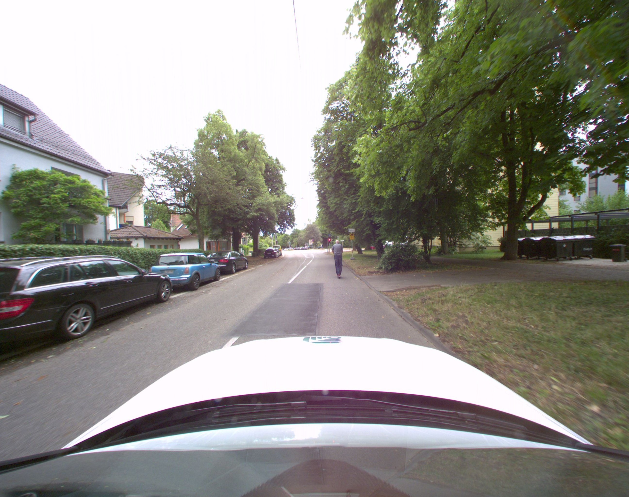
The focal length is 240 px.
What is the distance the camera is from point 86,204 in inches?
489

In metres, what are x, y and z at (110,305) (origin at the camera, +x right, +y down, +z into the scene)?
(-4.35, 1.20, 4.91)

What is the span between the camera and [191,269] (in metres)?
8.70

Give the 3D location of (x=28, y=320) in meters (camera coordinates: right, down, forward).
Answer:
(-4.34, 1.08, 3.51)

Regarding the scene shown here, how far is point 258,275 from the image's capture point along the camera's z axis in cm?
1326

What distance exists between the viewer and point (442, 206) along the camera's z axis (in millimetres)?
14549

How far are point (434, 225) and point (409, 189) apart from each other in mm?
4906

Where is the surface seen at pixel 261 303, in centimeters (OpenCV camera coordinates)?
(-161, 155, 659)

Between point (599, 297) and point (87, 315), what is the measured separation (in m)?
10.7

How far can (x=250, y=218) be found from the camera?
21.9m

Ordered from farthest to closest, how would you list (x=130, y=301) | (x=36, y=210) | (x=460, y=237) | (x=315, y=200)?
(x=315, y=200) > (x=460, y=237) > (x=36, y=210) > (x=130, y=301)

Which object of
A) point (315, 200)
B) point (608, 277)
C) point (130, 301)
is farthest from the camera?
point (315, 200)

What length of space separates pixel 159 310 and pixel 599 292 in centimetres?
1099

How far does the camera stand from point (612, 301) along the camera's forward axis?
16.3 feet

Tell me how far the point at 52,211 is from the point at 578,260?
1122 inches

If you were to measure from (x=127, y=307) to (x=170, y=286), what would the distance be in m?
1.76

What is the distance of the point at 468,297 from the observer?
570cm

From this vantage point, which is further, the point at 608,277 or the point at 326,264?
the point at 326,264

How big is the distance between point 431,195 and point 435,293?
671cm

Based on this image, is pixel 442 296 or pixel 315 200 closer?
pixel 442 296

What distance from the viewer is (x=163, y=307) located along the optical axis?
254 inches

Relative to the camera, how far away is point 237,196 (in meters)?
17.4

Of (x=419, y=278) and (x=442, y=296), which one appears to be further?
(x=419, y=278)
